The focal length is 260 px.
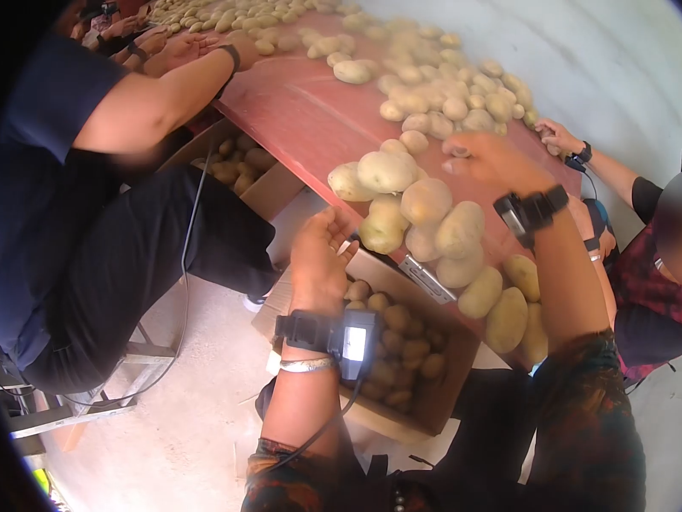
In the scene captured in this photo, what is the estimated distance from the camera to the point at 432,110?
0.463m

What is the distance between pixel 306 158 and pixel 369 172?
0.507 feet

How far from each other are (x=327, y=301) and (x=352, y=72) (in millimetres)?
530

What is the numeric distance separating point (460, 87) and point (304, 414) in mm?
704

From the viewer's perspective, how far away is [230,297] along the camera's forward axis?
0.735 metres

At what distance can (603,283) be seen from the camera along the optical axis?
1.023 ft

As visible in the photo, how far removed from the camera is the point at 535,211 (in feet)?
0.676

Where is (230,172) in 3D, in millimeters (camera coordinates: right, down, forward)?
(-295, -219, 624)

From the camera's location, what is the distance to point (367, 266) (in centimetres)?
64.8

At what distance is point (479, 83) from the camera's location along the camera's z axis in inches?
19.94

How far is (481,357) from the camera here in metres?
0.490

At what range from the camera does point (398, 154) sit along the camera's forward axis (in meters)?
0.349

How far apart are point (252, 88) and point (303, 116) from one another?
172 millimetres

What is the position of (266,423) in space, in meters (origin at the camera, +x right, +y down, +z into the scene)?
(-0.084, 0.175, 0.228)

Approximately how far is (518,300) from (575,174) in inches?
27.30

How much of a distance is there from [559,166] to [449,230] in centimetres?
67.3

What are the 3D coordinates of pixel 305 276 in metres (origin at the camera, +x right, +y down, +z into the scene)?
(-0.035, 0.020, 0.255)

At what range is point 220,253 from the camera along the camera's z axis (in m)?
0.421
